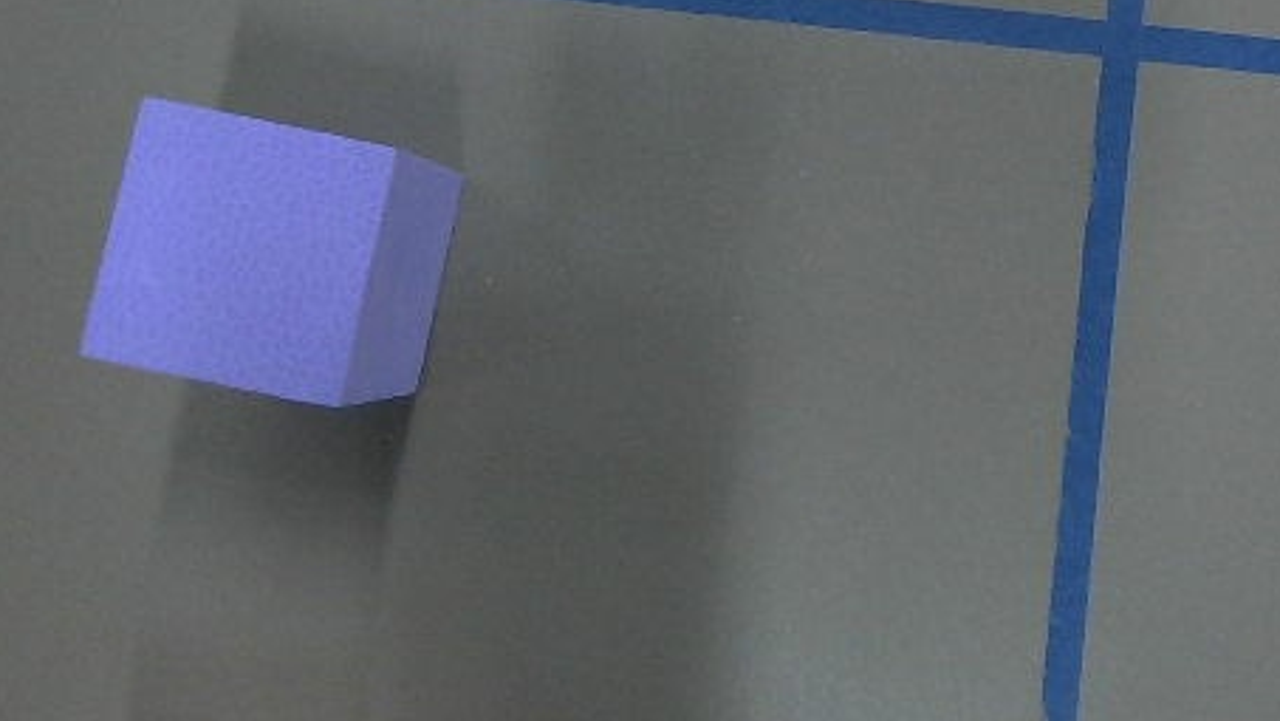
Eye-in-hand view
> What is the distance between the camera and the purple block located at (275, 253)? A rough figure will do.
approx. 29 cm
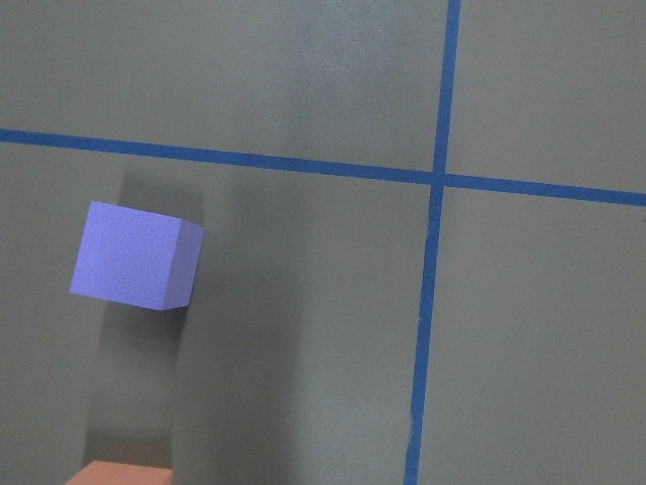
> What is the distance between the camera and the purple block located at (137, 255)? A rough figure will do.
approx. 30 cm
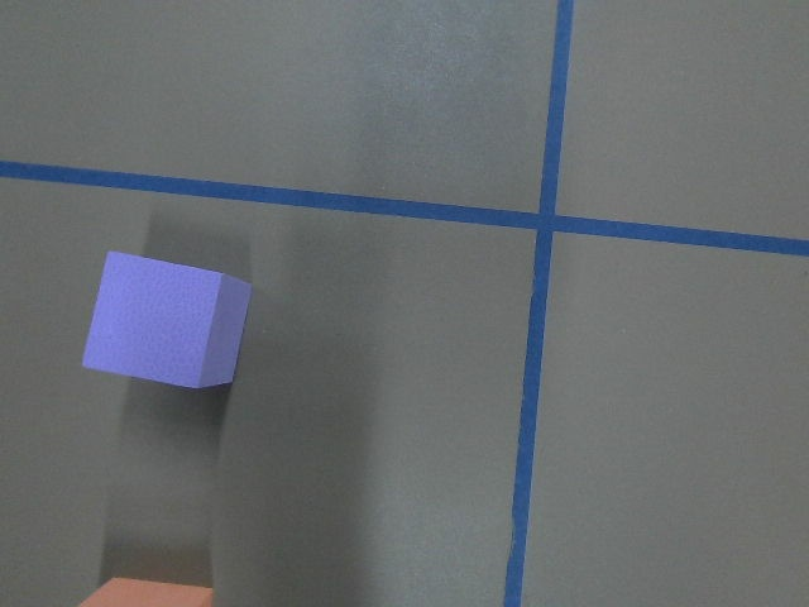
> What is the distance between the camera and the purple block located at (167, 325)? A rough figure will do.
approx. 29 cm
